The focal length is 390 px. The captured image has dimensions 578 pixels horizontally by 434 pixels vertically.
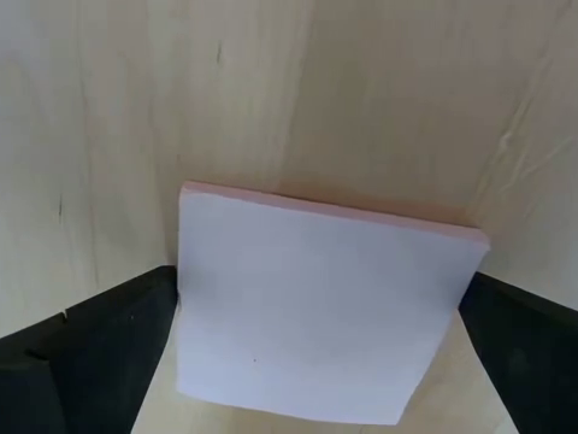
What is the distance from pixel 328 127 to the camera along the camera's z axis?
0.08 m

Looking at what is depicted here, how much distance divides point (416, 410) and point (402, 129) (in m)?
0.10

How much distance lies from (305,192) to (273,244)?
0.01 meters

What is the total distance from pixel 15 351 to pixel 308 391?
86 mm

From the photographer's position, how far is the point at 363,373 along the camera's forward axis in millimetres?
117

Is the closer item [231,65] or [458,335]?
[231,65]

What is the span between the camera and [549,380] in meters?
0.07

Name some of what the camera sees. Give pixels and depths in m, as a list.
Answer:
- pale pink square block [317,308]: 0.105 m

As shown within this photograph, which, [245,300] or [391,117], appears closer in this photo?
[391,117]

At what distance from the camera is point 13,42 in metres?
0.08

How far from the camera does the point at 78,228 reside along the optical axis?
101 mm

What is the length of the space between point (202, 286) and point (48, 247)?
0.04 meters

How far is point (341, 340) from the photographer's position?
11.1cm

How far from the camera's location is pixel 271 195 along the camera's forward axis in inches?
3.65

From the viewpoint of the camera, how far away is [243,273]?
10.1 cm

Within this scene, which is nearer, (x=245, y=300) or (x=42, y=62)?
(x=42, y=62)

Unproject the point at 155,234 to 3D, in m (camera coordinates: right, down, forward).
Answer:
(-0.034, 0.005, 0.100)

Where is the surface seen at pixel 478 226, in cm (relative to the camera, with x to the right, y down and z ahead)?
(4.6, 0.2, 9.4)
